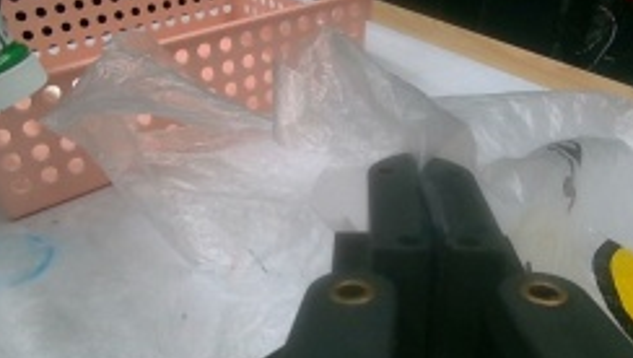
Is the camera more than 0.035 meters away from the surface at column 481, row 341? True or false?
True
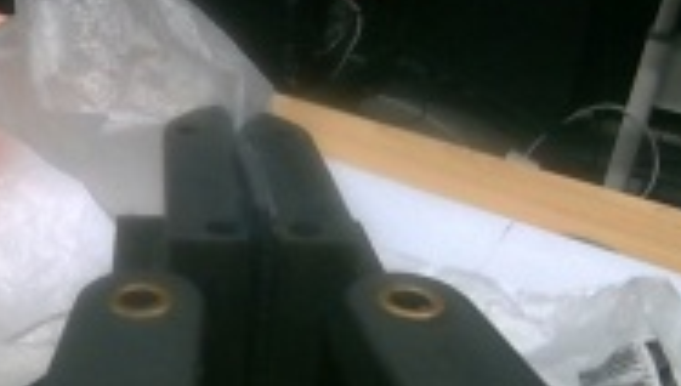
Is the camera more than 0.8 meters away from the surface at column 518, row 71? True or false?
True
